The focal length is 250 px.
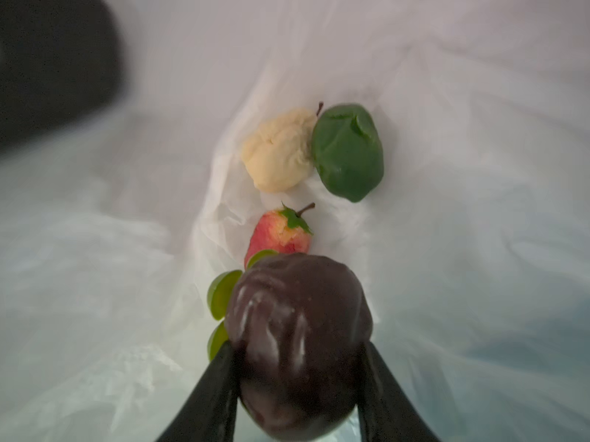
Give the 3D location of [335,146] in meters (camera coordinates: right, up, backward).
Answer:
(0.032, 0.055, -0.194)

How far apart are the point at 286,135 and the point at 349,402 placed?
0.189 meters

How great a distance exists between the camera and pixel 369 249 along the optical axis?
0.227m

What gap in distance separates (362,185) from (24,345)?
39.4cm

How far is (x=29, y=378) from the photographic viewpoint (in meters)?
0.273

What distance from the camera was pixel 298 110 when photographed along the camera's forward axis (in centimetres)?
22.5

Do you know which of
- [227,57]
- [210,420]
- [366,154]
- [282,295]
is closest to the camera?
[210,420]

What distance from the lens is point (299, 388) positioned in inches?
2.81

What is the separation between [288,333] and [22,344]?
1.230ft

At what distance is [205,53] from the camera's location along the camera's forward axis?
0.971ft

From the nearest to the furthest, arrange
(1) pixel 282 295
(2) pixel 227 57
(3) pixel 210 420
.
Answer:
(3) pixel 210 420 → (1) pixel 282 295 → (2) pixel 227 57

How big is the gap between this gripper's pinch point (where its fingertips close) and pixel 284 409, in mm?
24

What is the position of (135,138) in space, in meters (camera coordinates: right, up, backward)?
(-0.205, 0.099, -0.320)

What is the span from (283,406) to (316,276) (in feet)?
0.119

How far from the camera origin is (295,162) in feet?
0.730

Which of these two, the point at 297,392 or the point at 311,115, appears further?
the point at 311,115

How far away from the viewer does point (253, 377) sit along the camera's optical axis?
7.7cm

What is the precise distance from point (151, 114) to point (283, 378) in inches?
13.97

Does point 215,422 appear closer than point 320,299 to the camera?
Yes

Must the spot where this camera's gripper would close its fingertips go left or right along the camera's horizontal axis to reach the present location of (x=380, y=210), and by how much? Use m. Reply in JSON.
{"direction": "right", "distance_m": 0.077}

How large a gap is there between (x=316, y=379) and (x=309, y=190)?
0.183m

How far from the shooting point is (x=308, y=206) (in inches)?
9.11

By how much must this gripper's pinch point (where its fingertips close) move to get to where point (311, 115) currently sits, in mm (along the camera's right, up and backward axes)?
(13, 139, -127)

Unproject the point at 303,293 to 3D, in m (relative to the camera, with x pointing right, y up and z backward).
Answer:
(0.003, -0.022, -0.080)

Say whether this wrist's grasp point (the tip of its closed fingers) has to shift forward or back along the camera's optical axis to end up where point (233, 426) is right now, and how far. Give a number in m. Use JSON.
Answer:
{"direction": "back", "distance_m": 0.031}

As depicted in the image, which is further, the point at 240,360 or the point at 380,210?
the point at 380,210

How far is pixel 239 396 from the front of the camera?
0.070 meters
